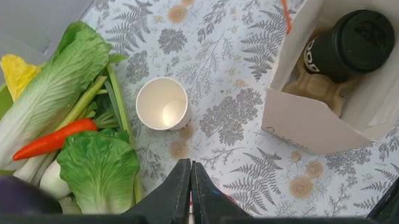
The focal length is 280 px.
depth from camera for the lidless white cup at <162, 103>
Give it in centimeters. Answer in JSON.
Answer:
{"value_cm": 55}
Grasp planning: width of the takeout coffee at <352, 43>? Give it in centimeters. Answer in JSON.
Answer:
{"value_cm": 8}
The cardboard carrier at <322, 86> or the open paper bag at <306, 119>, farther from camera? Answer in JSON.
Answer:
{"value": "cardboard carrier"}
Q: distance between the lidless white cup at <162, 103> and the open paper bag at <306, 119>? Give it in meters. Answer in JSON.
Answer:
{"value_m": 0.30}
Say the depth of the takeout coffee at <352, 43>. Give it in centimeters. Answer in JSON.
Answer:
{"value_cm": 38}
